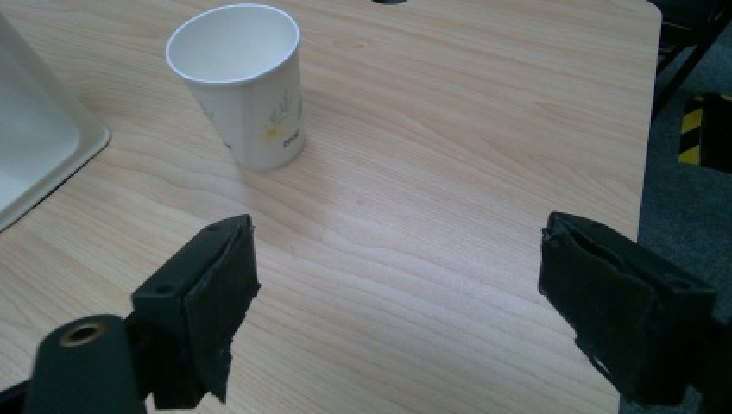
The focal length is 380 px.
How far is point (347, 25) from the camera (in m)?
0.35
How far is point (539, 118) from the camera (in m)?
0.28
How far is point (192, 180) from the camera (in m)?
0.25
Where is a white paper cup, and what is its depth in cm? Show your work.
Location: (232, 47)
Edges: (206, 114), (296, 51)
Size in the image = sqrt((296 - 206)^2 + (114 - 51)^2) = 110 px
Real size: about 6.3 cm
Depth = focal length * real size / size in the image = 380 * 6.3 / 110 = 21.8 cm
